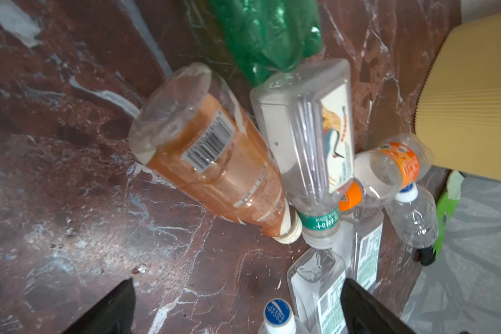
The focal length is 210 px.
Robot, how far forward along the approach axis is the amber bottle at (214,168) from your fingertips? Roughly 1 inch.
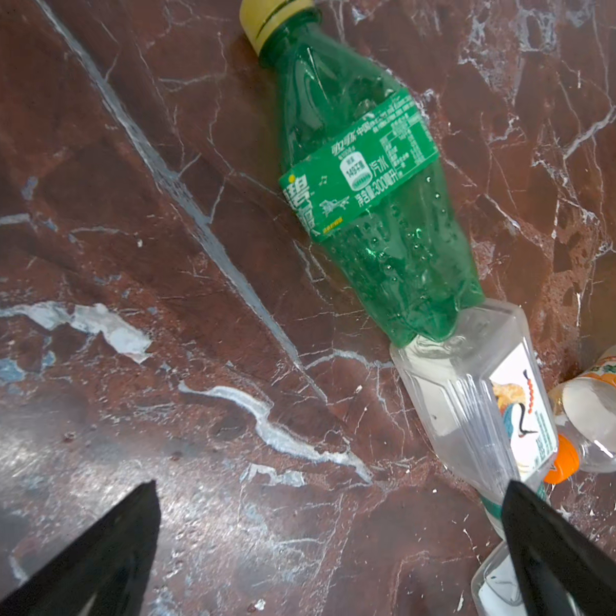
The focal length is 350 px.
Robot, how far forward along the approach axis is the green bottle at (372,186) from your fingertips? Roughly 4 inches.
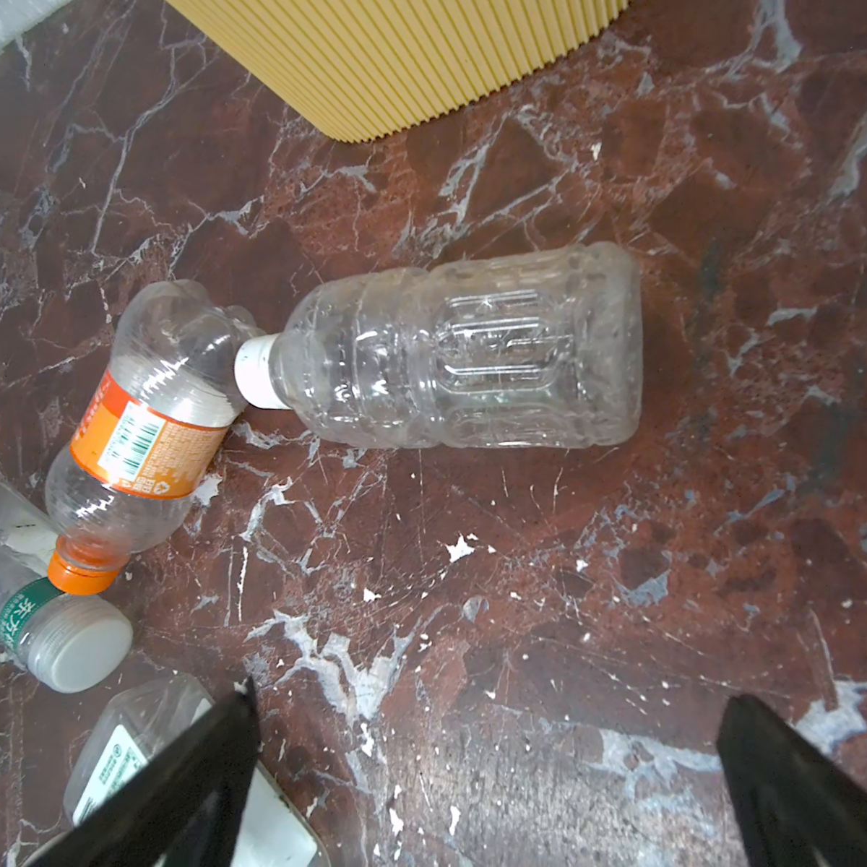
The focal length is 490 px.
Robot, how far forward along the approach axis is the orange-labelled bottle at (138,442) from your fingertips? Roughly 5 inches.
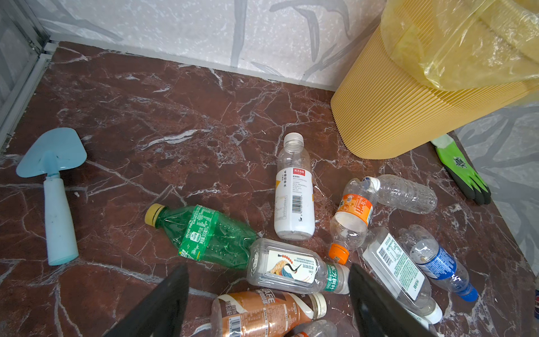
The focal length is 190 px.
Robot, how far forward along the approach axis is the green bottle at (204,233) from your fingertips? Roughly 6 inches.
